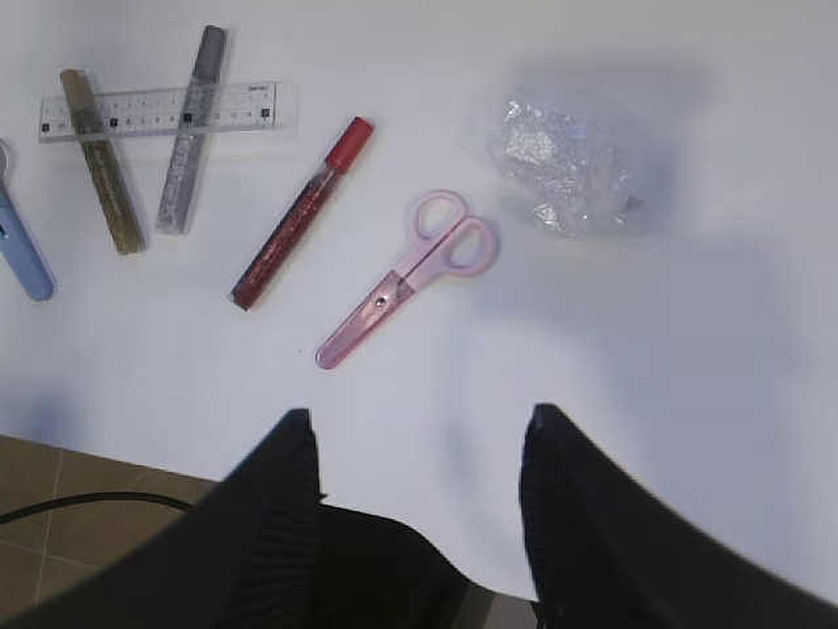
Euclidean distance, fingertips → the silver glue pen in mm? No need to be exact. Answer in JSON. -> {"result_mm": 321}
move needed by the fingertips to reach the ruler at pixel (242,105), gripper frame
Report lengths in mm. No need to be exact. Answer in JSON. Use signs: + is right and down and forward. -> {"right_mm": -98, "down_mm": -13, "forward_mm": 302}
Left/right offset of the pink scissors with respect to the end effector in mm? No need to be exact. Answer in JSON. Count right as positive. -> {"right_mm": 12}
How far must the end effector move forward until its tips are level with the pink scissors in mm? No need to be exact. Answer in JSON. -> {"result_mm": 232}
